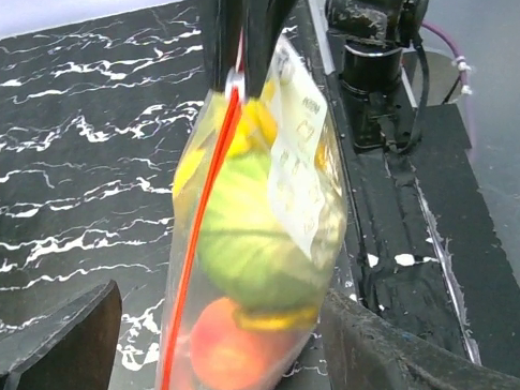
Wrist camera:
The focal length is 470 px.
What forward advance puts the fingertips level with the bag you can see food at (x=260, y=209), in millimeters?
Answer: 73mm
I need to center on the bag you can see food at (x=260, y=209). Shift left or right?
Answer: Right
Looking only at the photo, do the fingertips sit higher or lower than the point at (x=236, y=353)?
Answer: Higher
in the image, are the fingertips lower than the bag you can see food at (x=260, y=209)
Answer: Yes
